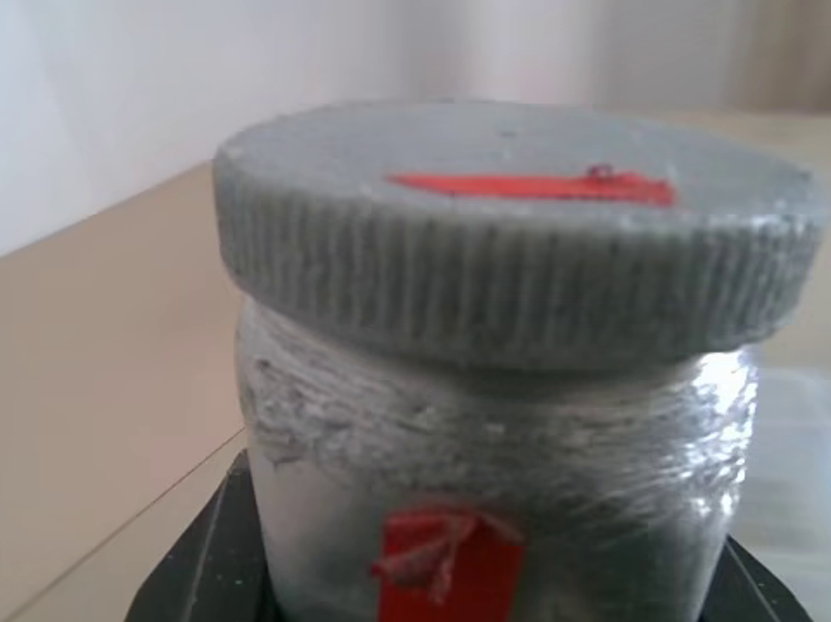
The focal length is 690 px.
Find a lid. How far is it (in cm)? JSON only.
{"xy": [465, 234], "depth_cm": 5.1}
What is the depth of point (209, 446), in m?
0.320
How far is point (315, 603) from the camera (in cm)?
6.0
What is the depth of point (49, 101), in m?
0.579
